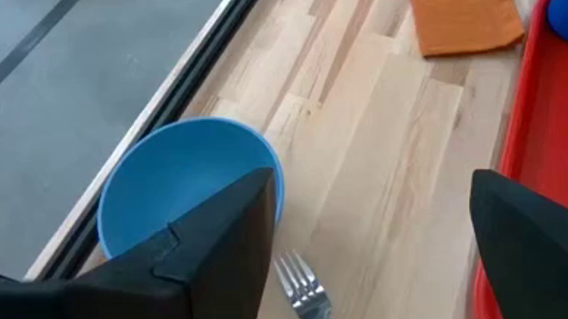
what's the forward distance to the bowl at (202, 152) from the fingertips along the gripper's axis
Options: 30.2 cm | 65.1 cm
30.2 cm
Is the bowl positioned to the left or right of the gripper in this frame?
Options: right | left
left
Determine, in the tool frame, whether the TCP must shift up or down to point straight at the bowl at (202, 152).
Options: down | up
down
